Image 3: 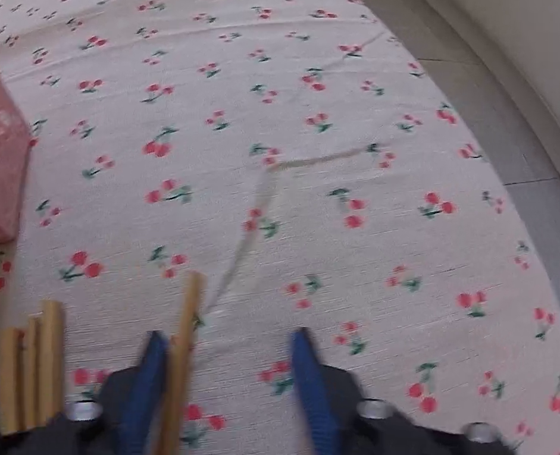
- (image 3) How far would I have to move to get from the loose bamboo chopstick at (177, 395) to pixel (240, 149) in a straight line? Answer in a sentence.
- I get 10 cm.
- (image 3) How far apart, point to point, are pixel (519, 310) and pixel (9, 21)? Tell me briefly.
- Looks like 39 cm.
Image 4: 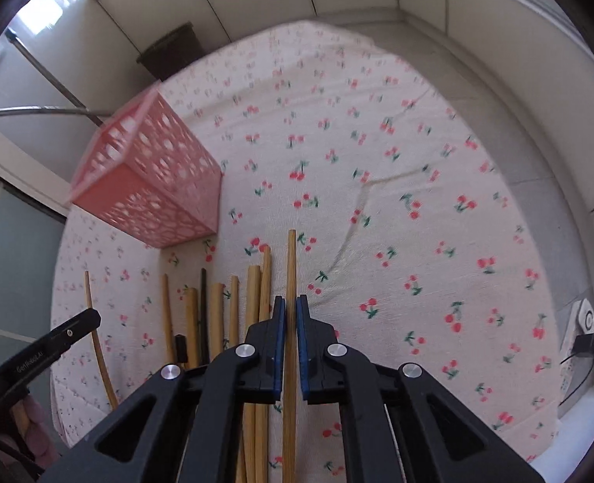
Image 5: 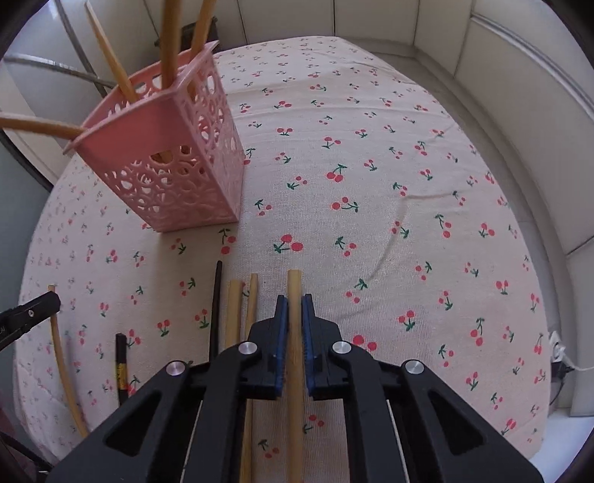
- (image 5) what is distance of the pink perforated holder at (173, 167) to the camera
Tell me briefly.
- Approximately 10 cm.
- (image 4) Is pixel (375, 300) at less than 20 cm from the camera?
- Yes.
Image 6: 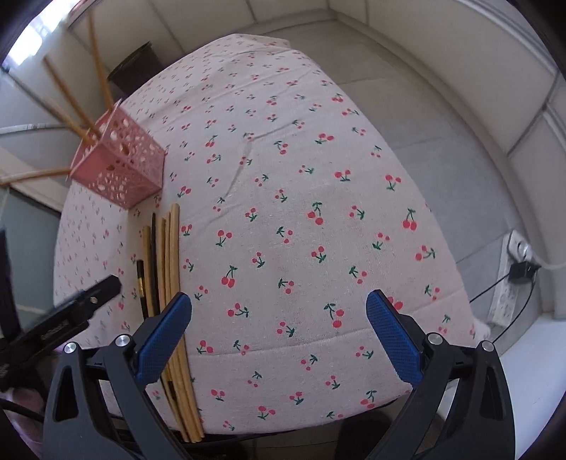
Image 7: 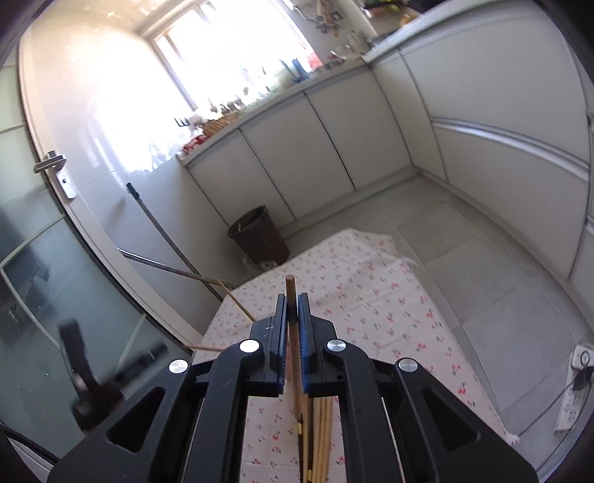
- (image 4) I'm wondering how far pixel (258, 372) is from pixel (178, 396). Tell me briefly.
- 3 cm
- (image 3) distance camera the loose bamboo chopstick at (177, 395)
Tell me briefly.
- Roughly 11 cm from the viewpoint.
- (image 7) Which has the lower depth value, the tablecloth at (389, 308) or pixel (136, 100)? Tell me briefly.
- the tablecloth at (389, 308)
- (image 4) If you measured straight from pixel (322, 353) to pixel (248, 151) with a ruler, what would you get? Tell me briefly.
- ~18 cm
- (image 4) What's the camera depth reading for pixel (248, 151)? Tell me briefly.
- Looks like 20 cm.
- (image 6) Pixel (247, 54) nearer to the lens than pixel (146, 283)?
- No.
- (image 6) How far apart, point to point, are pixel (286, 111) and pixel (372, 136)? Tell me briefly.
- Around 10 cm, point to point.
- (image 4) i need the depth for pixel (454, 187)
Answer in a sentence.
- Its depth is about 14 cm.
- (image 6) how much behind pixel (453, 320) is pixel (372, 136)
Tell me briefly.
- 6 cm behind.
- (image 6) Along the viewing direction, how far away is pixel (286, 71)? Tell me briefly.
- Close to 24 cm.
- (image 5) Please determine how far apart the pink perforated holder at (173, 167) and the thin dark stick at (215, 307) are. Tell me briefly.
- Around 8 cm.
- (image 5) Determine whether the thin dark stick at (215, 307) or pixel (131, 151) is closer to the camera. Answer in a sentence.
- I'd say pixel (131, 151).
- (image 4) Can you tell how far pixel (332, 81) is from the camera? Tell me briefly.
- 21 cm.
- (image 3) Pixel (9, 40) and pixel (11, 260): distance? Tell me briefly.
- Estimated: 19 cm.
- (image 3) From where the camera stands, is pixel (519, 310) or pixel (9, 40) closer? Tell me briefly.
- pixel (519, 310)
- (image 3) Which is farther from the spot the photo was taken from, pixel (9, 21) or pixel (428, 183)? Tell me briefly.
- Looks like pixel (9, 21).
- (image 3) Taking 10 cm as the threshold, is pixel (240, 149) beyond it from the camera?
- Yes.
